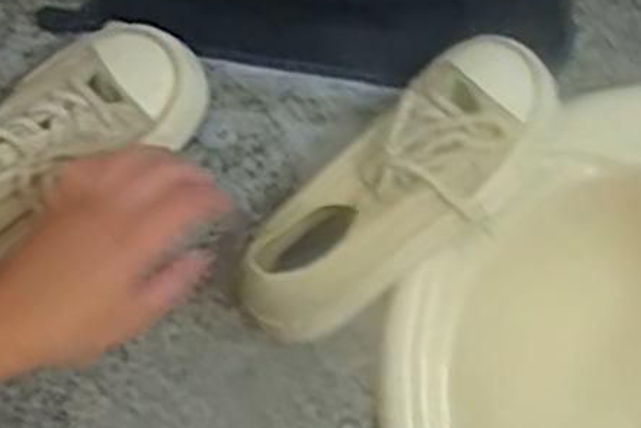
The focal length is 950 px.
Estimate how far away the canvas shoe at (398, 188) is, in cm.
63.7
